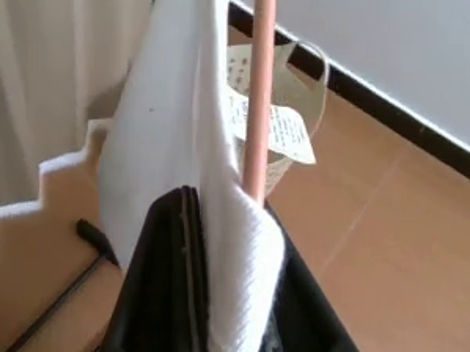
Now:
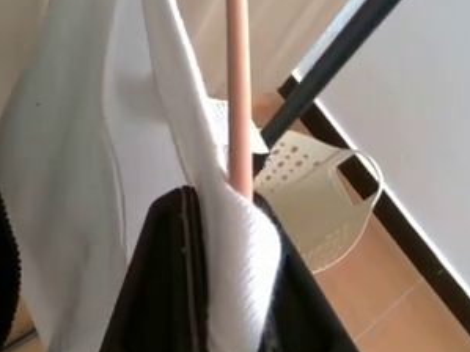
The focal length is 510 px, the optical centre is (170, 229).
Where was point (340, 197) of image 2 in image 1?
[296, 87]
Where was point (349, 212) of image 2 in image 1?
[310, 99]
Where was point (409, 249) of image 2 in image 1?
[385, 118]
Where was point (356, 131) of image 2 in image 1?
[303, 27]
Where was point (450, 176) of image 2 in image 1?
[397, 37]
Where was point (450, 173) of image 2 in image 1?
[396, 34]
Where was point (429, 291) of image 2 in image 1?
[416, 151]
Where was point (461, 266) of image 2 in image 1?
[435, 117]
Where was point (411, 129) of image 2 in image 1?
[349, 7]
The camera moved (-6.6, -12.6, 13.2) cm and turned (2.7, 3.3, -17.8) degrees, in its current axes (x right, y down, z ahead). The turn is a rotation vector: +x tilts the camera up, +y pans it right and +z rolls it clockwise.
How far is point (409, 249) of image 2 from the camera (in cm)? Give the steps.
In image 1: (385, 118)
Lens distortion: small
With the camera's turn undone = (385, 118) rotated by (-2.7, -3.3, 17.8) degrees = (370, 209)
Parallax in y = 209 - 249 = -40 px
Pixels from centre = 209 - 229 = -20 px
Depth = (focal length * move down - pixels from centre * move ahead) / parallax = (510 * (-12.6) - (-20) * 13.2) / (-40) = (-6426 - (-264)) / (-40) = -6162 / (-40) = 154.1 cm
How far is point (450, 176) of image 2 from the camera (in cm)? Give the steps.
In image 1: (397, 37)
Lens distortion: small
With the camera's turn undone = (397, 37) rotated by (-2.7, -3.3, 17.8) degrees = (402, 139)
Parallax in x = 402 - 450 = -48 px
Pixels from centre = 402 - 170 = 232 px
Depth = (focal length * move right - pixels from centre * move ahead) / parallax = (510 * (-6.6) - 232 * 13.2) / (-48) = (-3366 - 3062.4) / (-48) = -6428.4 / (-48) = 133.9 cm
